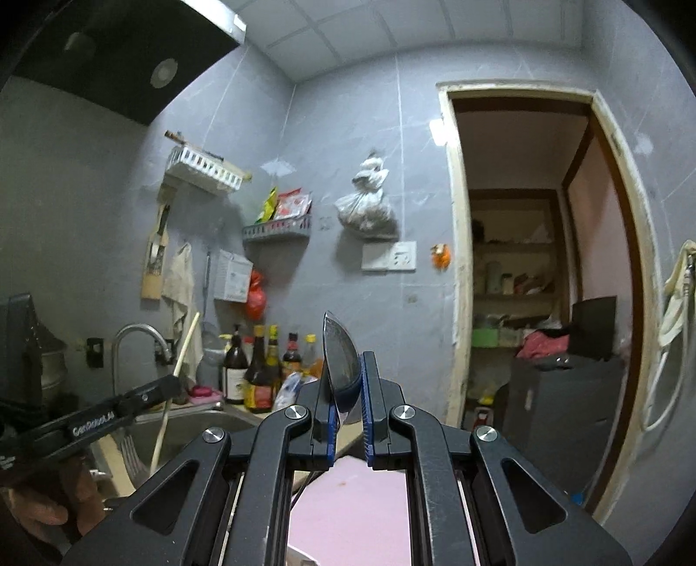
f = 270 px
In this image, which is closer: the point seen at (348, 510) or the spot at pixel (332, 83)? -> point seen at (348, 510)
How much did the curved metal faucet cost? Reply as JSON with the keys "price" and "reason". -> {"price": null, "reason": "The photo can't show what the faucet cost."}
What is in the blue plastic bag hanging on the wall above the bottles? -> That bag is red, not blue; its contents aren't visible.
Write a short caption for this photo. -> Gripper at work in a grey-tiled kitchen
